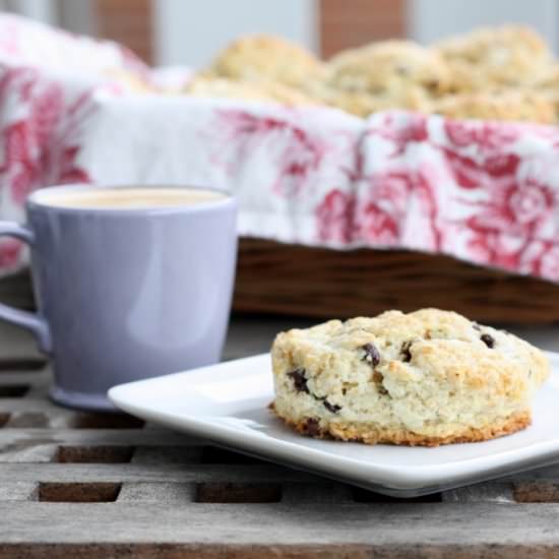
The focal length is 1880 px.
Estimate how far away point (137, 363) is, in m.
0.630
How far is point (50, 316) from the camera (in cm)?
63.9
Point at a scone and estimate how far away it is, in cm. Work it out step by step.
Location: (406, 380)
Edge pixels: (273, 378), (542, 380)
Size in pixels = sqrt((542 - 273)**2 + (380 - 378)**2) = 269 px
Real size ~ 7.5 cm
Depth = focal length * real size / size in pixels = 1880 * 7.5 / 269 = 52.4 cm
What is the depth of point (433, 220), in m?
0.708
